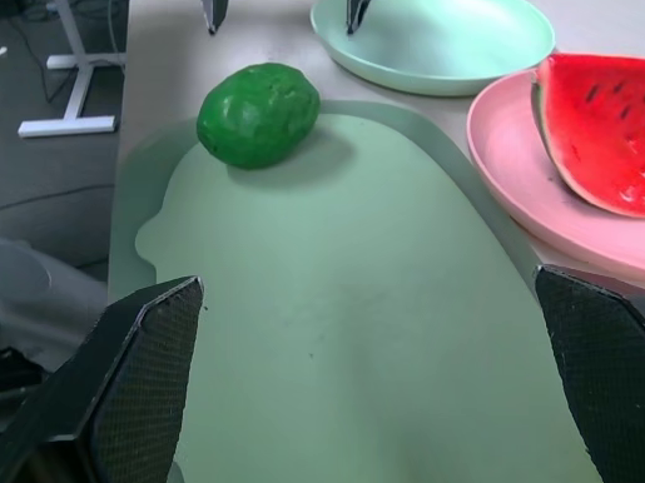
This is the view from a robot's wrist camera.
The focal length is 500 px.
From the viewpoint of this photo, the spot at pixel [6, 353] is 417 mm away.
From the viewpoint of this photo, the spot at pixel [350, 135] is 318 mm away.
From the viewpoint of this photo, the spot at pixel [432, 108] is 339 mm away.
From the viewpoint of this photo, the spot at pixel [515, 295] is 234 mm away.
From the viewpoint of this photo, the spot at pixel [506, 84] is 331 mm away.
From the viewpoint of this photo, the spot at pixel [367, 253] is 251 mm away.
